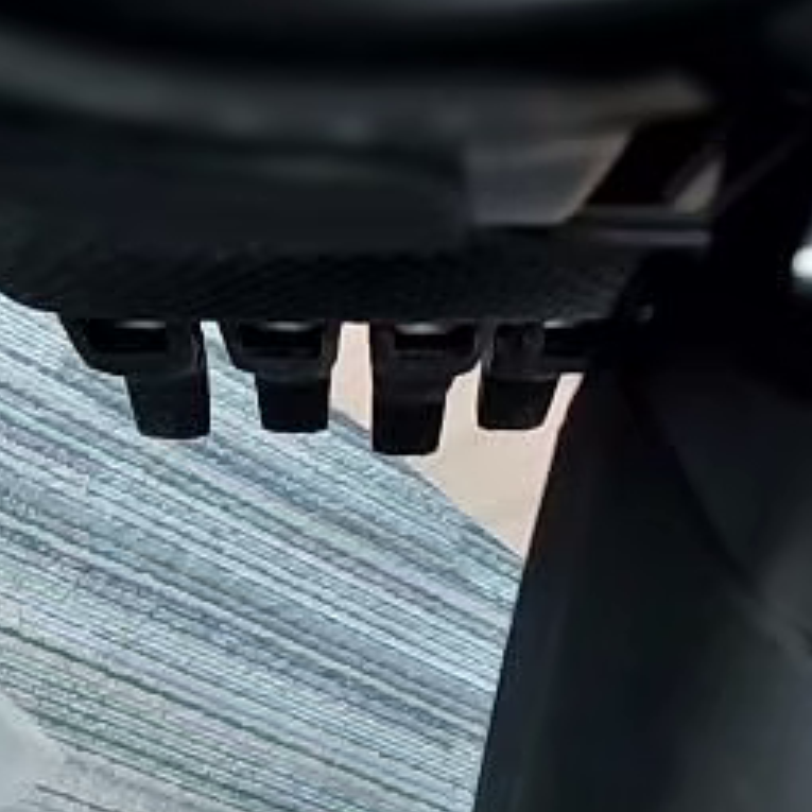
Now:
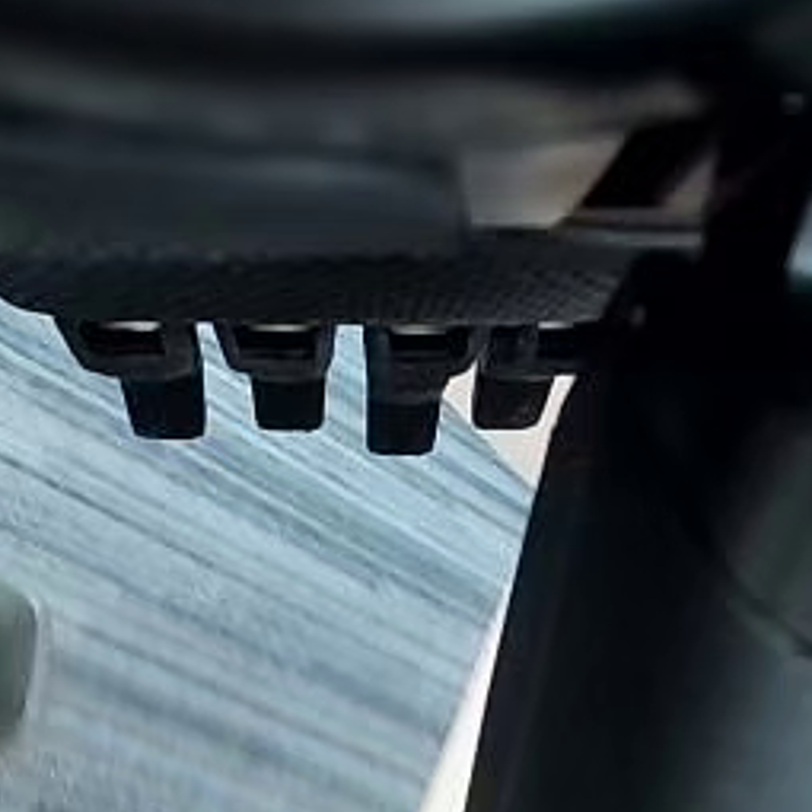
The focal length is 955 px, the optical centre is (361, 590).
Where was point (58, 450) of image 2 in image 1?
[114, 637]
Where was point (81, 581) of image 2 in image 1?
[144, 774]
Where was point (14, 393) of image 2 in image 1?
[65, 582]
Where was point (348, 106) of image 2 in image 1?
on the gripper
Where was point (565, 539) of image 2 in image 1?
on the gripper
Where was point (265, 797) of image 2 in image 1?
out of view
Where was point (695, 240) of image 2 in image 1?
on the gripper
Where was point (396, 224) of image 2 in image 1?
on the gripper
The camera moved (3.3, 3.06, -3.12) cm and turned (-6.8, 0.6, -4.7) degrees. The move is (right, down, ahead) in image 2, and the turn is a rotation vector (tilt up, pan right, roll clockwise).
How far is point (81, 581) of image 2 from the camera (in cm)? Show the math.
Same point in image 1: (144, 774)
Lens distortion: small
Corrected for the turn = (144, 774) rotated by (6.8, -0.6, 4.7) degrees = (127, 641)
Parallax in y = 641 − 581 = 60 px
Pixels from centre = 641 − 590 = 51 px
Depth = (focal length × move down − pixels from centre × move ahead) / parallax = (955 × 3.06 − 51 × (-3.12)) / 60 = (2922.3 − (-159.12)) / 60 = 3081.42 / 60 = 51.4 cm
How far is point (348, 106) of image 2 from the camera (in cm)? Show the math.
Same point in image 1: it moves with the camera, so can't triangulate
Depth ≈ 4.9 cm
